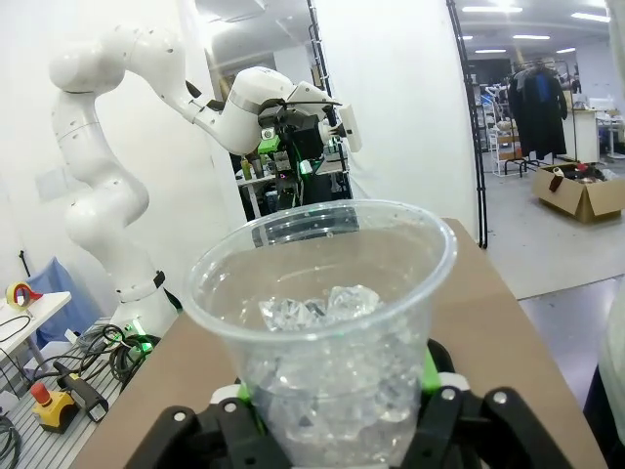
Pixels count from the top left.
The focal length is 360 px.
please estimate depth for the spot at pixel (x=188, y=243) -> 199.5cm.
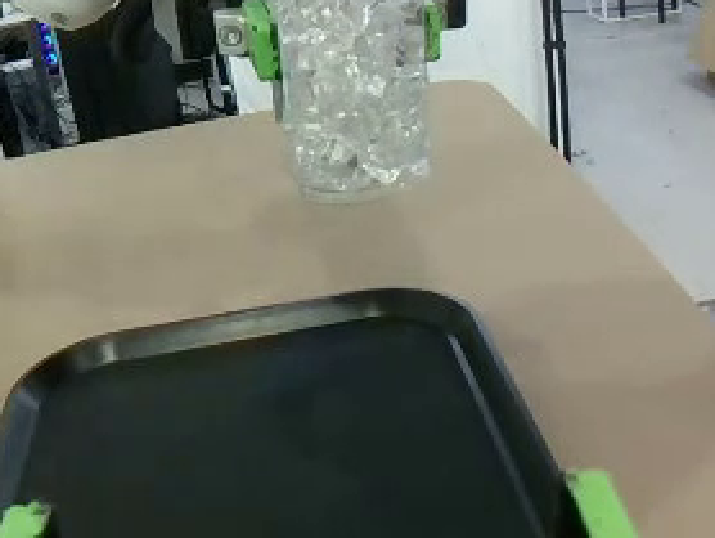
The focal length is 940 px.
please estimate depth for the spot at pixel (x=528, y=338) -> 48.2cm.
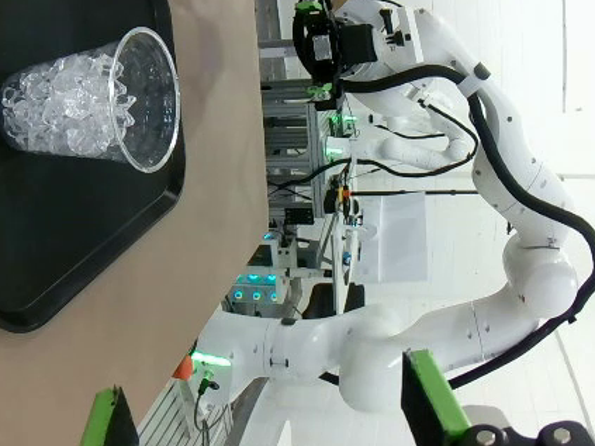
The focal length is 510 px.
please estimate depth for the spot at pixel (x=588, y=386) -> 317.7cm.
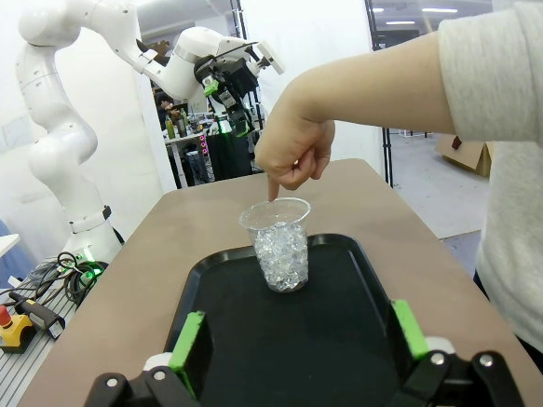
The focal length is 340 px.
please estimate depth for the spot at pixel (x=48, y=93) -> 66.9cm.
